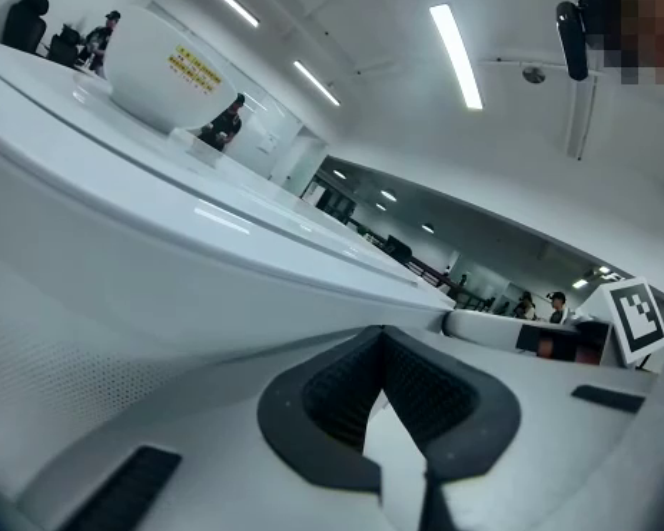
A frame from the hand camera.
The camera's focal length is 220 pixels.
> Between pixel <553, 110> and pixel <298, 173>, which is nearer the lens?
pixel <553, 110>
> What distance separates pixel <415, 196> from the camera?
457 centimetres
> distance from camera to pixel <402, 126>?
359 centimetres
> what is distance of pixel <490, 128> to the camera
235 centimetres
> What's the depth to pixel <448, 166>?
286 centimetres
